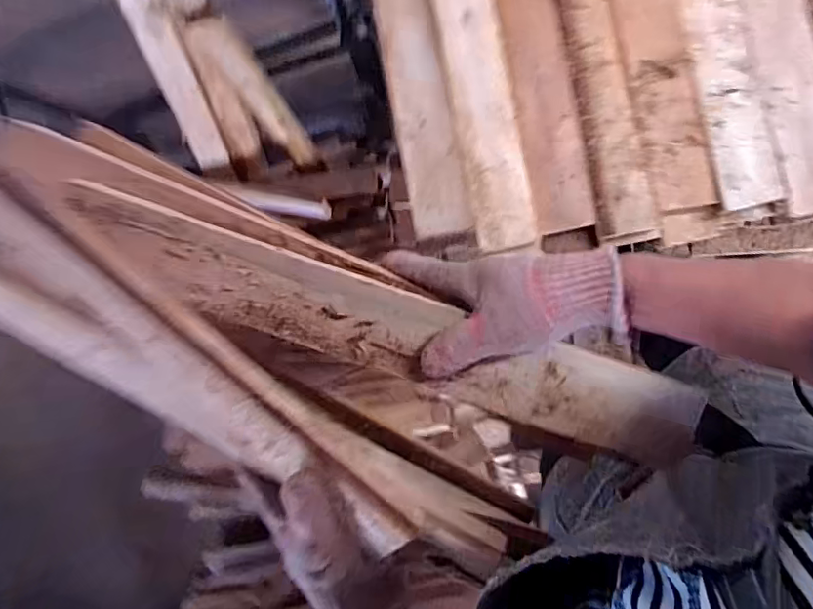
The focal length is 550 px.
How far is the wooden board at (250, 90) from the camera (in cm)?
98.4
